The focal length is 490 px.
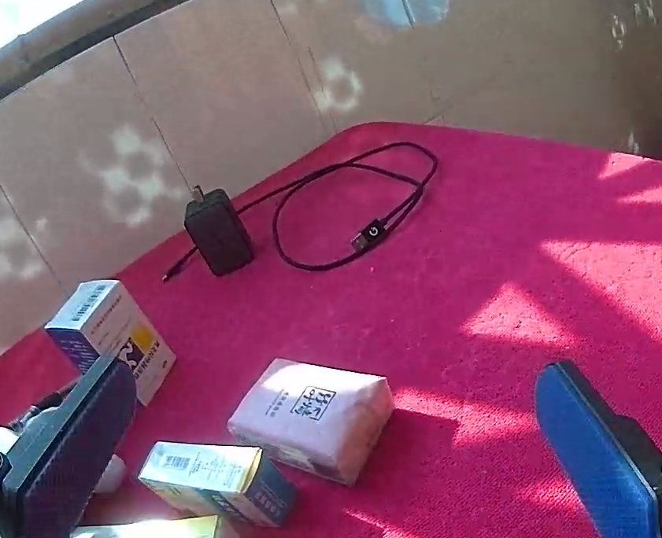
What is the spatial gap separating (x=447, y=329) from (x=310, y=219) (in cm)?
21.8

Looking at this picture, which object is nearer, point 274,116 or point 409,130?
point 409,130

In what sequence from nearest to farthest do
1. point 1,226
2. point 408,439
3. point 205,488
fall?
point 205,488 → point 408,439 → point 1,226

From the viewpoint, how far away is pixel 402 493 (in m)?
0.201

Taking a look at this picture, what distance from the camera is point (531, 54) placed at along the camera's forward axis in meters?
0.783

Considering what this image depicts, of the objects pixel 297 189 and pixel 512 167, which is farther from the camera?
pixel 297 189

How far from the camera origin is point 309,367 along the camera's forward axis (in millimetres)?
251

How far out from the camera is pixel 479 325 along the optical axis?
26.5 cm

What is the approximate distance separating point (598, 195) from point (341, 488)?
0.257 meters

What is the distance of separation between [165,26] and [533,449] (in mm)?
546

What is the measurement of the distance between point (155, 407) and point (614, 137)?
1.128m

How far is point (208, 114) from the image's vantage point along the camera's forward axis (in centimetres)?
54.8

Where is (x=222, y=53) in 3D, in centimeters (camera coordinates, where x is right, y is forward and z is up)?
(-13.2, 53.2, 25.7)

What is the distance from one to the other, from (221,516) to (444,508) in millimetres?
108

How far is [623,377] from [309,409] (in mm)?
151

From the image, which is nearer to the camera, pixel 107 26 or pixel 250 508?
pixel 250 508

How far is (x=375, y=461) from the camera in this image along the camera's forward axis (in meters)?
0.221

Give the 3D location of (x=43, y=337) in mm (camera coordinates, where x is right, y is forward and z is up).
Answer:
(-332, 488, -84)

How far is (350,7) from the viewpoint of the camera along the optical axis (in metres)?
0.591

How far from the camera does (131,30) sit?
47.2cm

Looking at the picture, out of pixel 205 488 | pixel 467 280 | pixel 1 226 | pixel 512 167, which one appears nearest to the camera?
pixel 205 488

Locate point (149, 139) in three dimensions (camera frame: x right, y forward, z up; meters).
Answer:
(-0.213, 0.523, 0.148)

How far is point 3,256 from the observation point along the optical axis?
1.552ft
